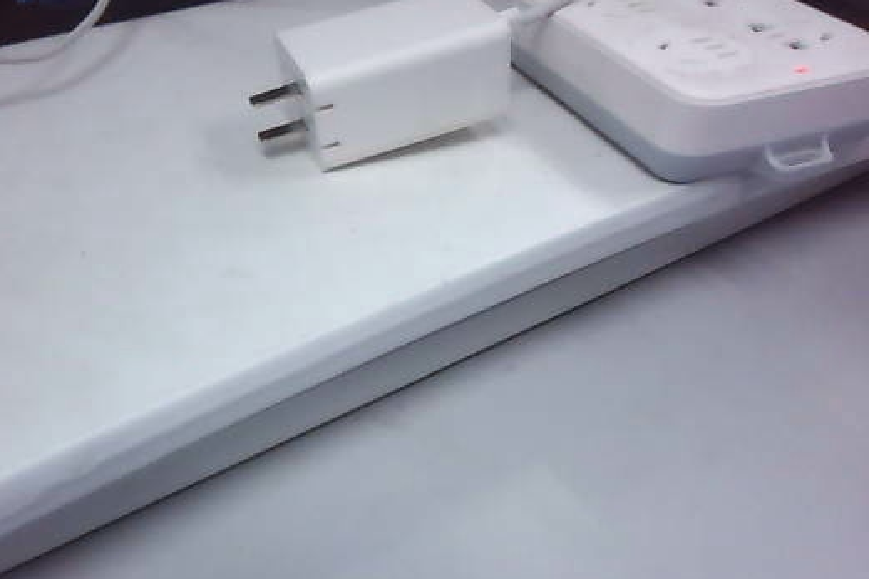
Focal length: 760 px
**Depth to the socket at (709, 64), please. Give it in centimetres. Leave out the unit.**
23.0

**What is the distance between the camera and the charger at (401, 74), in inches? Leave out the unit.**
9.2

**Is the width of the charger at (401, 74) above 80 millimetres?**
no

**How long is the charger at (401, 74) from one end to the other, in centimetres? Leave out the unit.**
9.2

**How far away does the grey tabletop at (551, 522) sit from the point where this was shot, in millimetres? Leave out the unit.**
208

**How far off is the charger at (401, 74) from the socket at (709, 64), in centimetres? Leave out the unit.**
9.2

